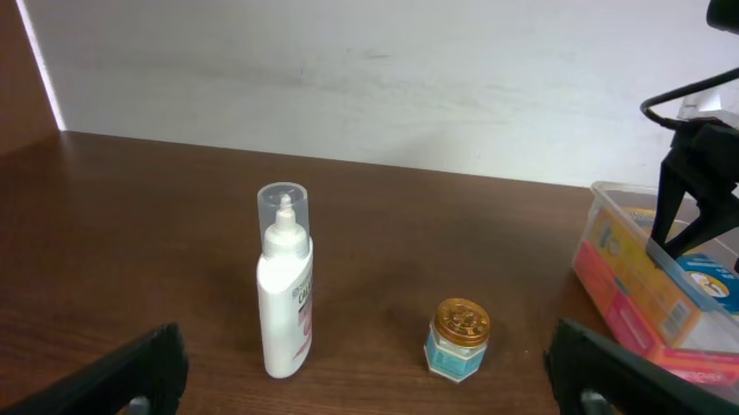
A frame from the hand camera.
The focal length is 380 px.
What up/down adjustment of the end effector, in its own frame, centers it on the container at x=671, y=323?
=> Down: 0.128 metres.
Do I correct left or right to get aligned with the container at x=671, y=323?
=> Right.
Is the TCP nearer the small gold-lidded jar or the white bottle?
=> The white bottle.
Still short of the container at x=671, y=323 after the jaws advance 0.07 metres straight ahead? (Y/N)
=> Y.
